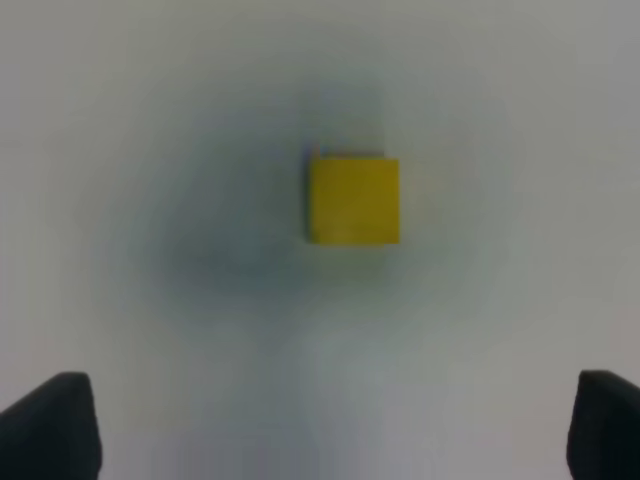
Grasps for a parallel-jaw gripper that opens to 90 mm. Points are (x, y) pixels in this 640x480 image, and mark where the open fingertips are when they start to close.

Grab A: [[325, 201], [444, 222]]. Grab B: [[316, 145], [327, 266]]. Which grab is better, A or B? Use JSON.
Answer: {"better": "B", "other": "finger_hits_object"}

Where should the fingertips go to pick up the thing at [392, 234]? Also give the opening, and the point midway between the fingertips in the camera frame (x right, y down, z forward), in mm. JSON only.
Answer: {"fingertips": [[286, 204], [411, 205]], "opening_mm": 64, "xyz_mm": [16, -16, 312]}

